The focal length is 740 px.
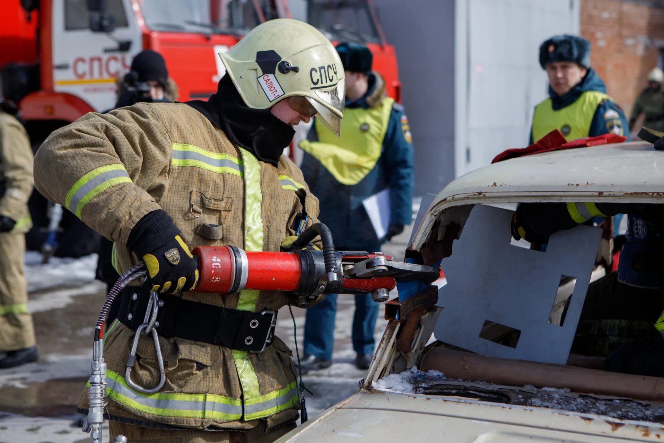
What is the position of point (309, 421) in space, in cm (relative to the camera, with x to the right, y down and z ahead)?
(-5, 49, 183)

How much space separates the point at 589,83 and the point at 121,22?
395 centimetres

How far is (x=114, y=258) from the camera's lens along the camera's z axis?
2084 millimetres

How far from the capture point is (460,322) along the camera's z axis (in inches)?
96.1

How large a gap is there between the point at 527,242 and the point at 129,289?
139 cm

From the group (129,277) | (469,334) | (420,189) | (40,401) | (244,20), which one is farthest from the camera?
(420,189)

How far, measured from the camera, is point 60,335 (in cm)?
520

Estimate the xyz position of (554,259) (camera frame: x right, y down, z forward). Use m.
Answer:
(0.72, 0.12, 2.39)

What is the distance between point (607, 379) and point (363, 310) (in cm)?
240

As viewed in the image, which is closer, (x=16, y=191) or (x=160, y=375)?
(x=160, y=375)

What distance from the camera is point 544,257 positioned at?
2.40 meters

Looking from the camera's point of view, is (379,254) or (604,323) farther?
(604,323)

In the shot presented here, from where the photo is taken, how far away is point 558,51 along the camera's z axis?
4342 mm

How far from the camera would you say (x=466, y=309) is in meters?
2.43

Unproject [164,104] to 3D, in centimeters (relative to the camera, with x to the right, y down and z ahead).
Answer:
(-47, -32, 206)

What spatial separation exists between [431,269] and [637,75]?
57.4 feet

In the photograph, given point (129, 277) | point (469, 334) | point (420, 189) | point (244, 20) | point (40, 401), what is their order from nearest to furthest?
point (129, 277)
point (469, 334)
point (40, 401)
point (244, 20)
point (420, 189)

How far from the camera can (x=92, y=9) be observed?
20.2 feet

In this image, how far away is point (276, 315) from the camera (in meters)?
2.18

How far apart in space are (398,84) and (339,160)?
15.4 feet

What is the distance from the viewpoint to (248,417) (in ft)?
6.59

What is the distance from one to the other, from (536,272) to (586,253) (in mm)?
166

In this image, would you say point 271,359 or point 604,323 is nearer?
point 271,359
